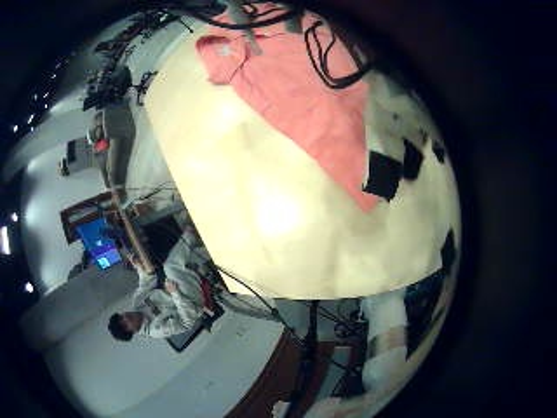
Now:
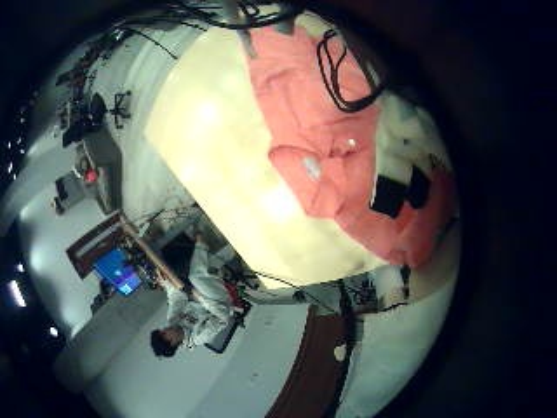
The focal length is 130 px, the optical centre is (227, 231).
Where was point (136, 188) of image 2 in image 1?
[141, 168]
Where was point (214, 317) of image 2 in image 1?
[179, 314]
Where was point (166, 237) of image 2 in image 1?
[150, 217]
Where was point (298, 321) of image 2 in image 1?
[270, 339]
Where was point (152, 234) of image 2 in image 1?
[145, 216]
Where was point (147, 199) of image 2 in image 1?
[148, 179]
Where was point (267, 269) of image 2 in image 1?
[230, 265]
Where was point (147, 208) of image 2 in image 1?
[146, 187]
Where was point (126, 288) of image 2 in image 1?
[103, 261]
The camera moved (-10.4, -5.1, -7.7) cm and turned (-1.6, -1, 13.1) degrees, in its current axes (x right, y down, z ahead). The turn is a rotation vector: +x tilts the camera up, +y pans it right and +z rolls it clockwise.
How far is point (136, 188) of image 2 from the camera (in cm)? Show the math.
Same point in image 1: (141, 168)
Lens distortion: too large to triangulate
Estimated depth ≈ 212.7 cm
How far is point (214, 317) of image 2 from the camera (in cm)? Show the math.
Same point in image 1: (179, 314)
Lens distortion: too large to triangulate
Estimated depth ≈ 100.0 cm
